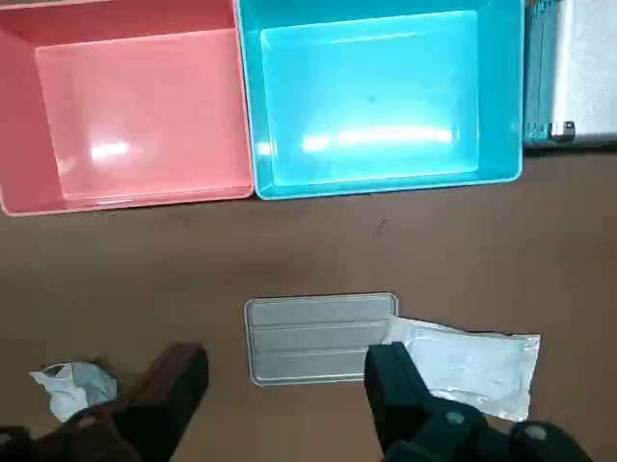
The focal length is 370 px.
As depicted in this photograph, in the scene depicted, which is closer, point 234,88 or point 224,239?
point 234,88

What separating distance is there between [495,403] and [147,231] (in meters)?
0.595

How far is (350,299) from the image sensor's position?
0.575m

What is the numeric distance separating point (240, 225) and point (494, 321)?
1.374 ft

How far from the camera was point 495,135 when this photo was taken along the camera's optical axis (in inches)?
19.13

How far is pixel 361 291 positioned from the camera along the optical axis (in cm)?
57.4

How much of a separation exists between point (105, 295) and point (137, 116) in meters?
0.282

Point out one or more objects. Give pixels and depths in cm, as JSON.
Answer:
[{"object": "tray", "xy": [319, 338], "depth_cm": 58.7}, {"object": "packet", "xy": [473, 361], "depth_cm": 56.9}, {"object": "wad", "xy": [72, 384], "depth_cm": 55.6}]

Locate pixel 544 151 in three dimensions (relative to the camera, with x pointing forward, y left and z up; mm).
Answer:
(530, -334, 120)

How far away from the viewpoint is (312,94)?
525 millimetres

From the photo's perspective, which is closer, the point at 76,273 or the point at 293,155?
the point at 293,155

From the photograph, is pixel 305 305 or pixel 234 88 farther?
pixel 305 305

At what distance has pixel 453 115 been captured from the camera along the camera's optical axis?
52.4 centimetres

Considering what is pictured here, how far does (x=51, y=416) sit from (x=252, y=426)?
34.0cm

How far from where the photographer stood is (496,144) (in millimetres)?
485

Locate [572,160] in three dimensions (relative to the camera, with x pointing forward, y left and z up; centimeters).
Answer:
(53.1, -37.5, 10.8)

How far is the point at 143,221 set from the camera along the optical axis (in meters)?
0.564

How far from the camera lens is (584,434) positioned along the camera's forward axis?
606 millimetres
